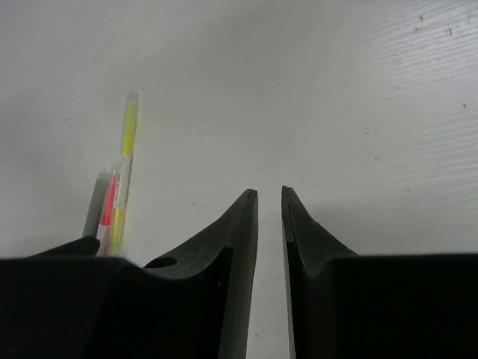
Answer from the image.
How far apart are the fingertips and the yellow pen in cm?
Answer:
19.8
